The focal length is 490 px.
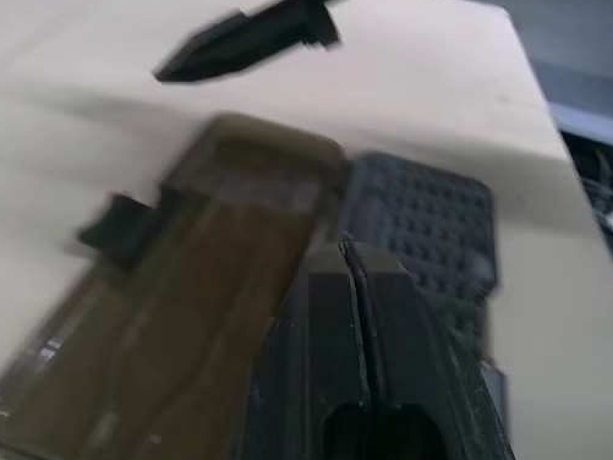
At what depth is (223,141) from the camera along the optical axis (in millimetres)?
276

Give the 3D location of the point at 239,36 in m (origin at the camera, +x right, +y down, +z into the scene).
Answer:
(-0.031, -0.091, 0.224)

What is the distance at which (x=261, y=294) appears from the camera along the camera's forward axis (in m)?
0.21

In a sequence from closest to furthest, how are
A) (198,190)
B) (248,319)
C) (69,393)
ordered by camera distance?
(69,393) → (248,319) → (198,190)

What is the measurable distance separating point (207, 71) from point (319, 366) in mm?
201

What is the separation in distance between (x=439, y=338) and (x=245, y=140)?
23.2 centimetres

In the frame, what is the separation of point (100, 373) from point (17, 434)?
3.0 centimetres

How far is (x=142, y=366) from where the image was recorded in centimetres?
17.3

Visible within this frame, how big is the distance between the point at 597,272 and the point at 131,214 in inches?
9.68

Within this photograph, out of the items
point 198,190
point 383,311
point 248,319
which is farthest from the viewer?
point 198,190

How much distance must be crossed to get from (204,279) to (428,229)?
0.11 m

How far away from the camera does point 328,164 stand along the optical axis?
0.914 feet

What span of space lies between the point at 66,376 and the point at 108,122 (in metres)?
0.16

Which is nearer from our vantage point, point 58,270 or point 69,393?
point 69,393

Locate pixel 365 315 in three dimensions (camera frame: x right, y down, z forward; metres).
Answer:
(0.008, 0.012, 0.068)

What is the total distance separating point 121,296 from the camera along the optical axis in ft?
0.63

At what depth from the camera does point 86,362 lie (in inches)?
6.69

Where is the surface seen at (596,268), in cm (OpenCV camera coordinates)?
(16.0, 2.1, 26.8)

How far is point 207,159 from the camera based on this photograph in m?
0.26

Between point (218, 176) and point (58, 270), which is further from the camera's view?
point (218, 176)

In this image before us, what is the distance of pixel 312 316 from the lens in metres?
0.07

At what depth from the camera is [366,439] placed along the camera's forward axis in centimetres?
5.9
